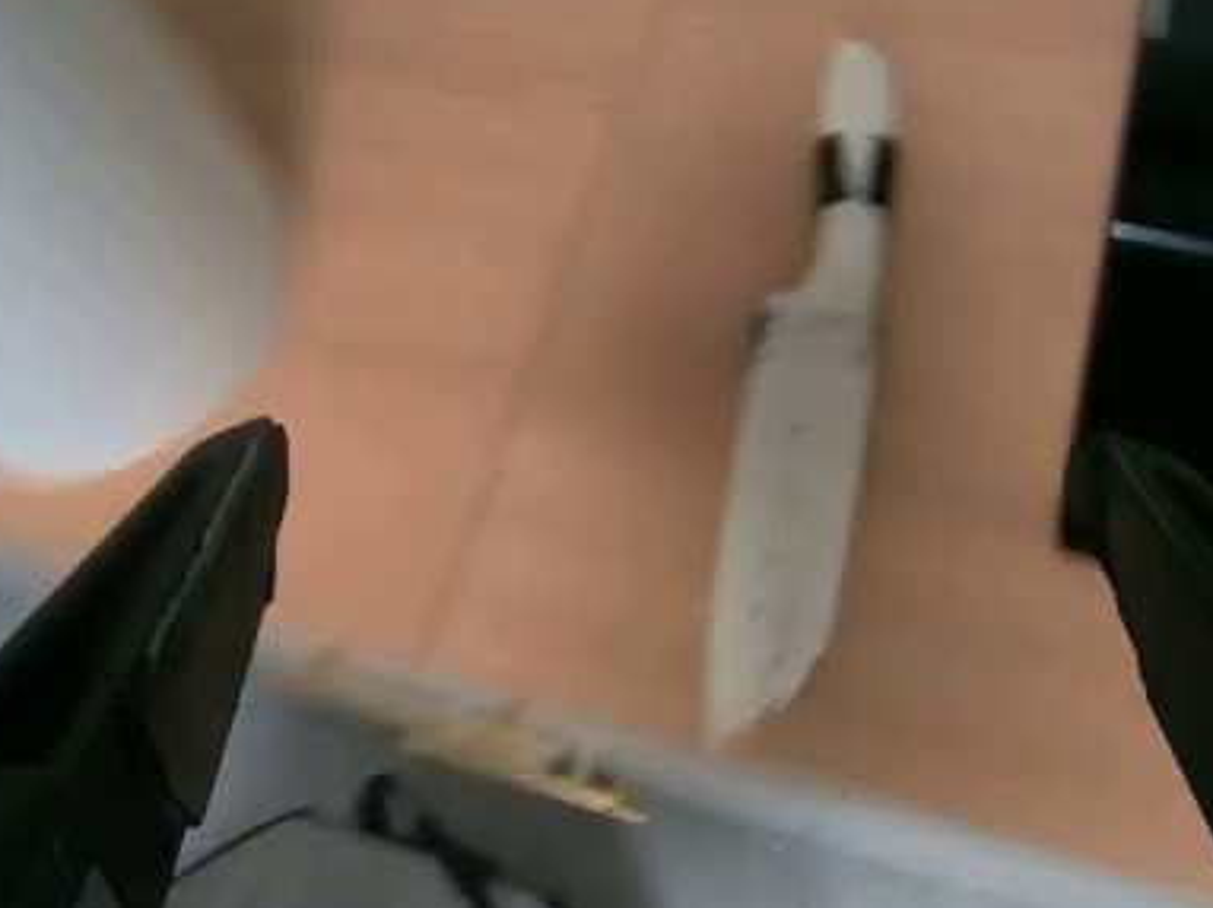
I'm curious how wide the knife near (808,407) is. 4.3 centimetres
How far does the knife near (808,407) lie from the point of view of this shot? 35.1 centimetres
